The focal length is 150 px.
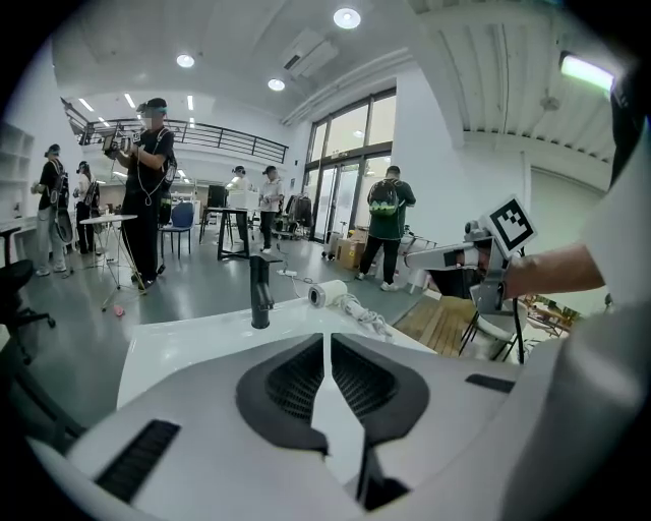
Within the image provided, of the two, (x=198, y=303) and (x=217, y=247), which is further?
(x=217, y=247)

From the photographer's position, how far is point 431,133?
75.25 inches

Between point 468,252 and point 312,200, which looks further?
point 312,200

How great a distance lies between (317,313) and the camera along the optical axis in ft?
1.414

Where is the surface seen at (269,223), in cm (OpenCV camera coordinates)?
(-103.7, -67.7, 266.2)

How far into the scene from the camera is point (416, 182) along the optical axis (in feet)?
7.494

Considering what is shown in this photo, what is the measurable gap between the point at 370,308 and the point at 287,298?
79.9 centimetres

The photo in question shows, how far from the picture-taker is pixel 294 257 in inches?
105.30

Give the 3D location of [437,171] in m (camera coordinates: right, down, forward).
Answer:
(1.843, -1.471, 1.996)

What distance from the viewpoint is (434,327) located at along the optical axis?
1.328 m

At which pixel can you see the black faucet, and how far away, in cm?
(261, 289), 27.3 cm

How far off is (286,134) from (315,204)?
3546 mm

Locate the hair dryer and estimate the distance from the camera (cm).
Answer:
(329, 294), 44.2 cm

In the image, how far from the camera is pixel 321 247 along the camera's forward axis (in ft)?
12.954

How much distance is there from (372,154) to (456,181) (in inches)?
79.78

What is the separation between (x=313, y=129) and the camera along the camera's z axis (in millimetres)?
4586

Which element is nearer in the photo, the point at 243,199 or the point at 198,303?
the point at 198,303

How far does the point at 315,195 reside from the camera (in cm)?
459.4

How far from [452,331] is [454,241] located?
1.342 meters
